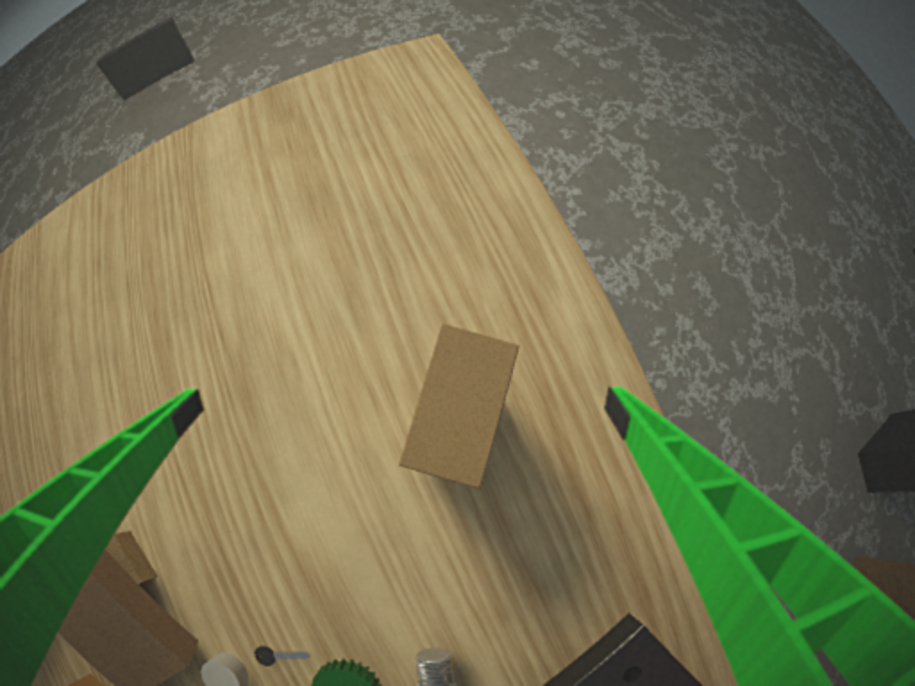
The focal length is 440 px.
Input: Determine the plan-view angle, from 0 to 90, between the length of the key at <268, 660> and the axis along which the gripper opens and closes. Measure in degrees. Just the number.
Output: 20
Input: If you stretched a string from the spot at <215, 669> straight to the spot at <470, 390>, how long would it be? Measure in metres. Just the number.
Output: 0.318
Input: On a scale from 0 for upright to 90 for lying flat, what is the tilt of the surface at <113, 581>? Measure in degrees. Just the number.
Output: 1
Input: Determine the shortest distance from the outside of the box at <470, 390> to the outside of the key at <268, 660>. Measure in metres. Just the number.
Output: 0.186
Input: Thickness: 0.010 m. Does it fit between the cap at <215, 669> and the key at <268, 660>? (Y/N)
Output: Y
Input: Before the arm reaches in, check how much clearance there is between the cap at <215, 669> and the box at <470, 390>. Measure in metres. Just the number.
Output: 0.239
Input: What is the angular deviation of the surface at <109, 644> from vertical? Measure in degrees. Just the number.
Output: 69
